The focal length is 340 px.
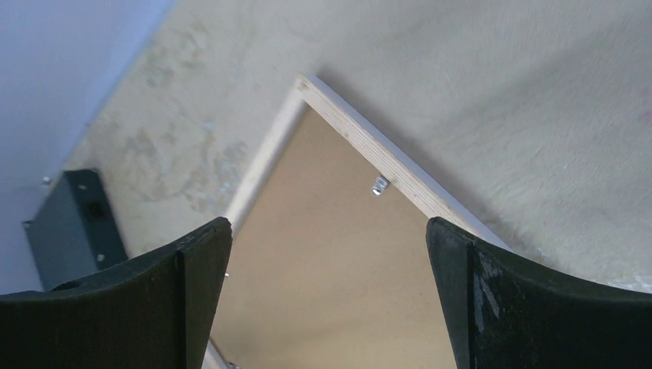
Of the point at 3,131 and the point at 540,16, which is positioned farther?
the point at 3,131

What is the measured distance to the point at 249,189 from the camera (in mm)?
332

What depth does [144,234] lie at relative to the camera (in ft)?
1.536

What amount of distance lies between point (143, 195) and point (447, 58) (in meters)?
0.421

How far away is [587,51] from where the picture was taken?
0.572 ft

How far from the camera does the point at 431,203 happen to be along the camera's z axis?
230mm

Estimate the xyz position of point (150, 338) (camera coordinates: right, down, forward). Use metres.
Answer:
(-0.046, 0.038, 0.084)

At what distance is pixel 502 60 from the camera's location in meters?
0.197

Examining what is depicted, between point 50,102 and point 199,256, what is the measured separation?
525mm

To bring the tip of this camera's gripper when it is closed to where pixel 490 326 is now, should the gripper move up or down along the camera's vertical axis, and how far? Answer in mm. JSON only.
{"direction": "down", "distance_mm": 22}

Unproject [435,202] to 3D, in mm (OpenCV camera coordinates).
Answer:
(70, 8, 228)

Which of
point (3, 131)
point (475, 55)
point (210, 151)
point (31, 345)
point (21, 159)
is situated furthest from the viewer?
point (21, 159)

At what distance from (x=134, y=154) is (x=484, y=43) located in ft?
1.460

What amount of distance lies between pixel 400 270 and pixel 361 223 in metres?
0.047

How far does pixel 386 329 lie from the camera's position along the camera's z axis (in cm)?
26.8

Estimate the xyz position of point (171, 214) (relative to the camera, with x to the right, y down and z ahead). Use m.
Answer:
(-0.203, 0.031, 0.421)

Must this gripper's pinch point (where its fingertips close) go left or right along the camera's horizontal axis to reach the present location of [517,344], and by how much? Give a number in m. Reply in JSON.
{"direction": "right", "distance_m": 0.045}

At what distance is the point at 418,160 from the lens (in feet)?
0.769

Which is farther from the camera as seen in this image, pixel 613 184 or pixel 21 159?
pixel 21 159

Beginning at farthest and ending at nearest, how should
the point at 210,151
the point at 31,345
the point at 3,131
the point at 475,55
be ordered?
the point at 3,131, the point at 210,151, the point at 475,55, the point at 31,345

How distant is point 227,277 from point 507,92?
1.064ft

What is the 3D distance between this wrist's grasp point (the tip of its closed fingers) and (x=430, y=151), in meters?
0.113

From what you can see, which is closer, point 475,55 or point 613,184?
point 613,184

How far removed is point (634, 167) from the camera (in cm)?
17.0

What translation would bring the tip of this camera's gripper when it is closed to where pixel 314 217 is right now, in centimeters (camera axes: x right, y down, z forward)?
(-1.4, 0.8, 14.3)

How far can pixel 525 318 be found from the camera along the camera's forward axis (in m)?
0.074

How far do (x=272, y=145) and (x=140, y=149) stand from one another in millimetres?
244
